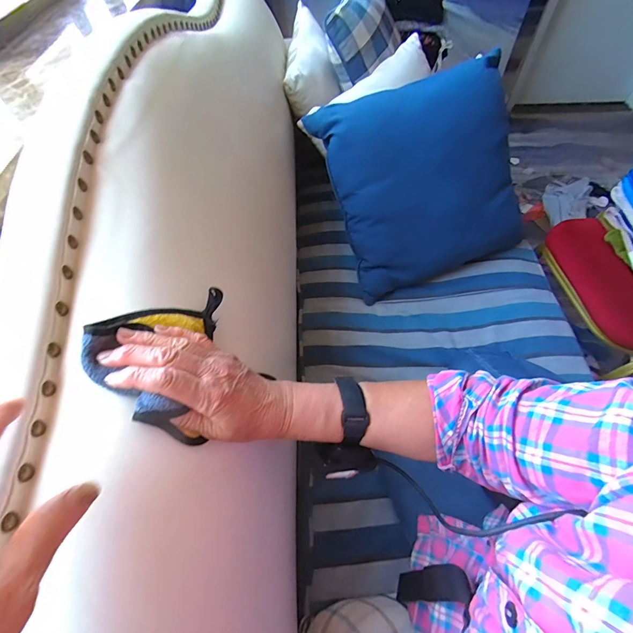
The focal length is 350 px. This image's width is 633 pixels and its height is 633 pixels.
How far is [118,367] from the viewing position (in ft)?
0.97

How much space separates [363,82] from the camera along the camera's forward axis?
1002mm

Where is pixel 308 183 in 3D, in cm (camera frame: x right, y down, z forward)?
(-2.9, -49.6, 130.6)

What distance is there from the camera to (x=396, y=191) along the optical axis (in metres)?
0.91

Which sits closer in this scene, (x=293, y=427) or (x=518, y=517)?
(x=518, y=517)

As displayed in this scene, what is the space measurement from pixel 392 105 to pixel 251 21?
57.9cm

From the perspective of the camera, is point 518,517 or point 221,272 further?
point 221,272

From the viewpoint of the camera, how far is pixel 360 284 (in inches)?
35.05

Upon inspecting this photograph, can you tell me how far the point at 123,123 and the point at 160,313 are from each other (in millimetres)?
253

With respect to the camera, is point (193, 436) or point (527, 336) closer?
point (193, 436)

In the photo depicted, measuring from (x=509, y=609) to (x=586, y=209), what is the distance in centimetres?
217.2

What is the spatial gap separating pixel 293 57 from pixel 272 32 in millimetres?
232

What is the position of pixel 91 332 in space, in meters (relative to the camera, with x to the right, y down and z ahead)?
(-0.187, 0.013, 0.292)

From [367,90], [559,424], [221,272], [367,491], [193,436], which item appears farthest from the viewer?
[367,90]

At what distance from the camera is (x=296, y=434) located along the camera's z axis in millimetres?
353

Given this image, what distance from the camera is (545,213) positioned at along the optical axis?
1.75 m

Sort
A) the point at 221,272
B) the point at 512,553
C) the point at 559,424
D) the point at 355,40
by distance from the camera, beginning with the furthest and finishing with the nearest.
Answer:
the point at 355,40
the point at 221,272
the point at 559,424
the point at 512,553

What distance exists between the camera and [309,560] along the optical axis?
0.58m

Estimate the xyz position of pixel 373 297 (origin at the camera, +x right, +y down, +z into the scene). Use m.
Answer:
(0.144, -0.048, 0.886)

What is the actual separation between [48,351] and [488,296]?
35.11 inches

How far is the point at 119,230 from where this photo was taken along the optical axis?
36.0cm

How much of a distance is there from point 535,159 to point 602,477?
2.29 m

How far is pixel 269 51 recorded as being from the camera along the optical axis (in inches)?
41.02
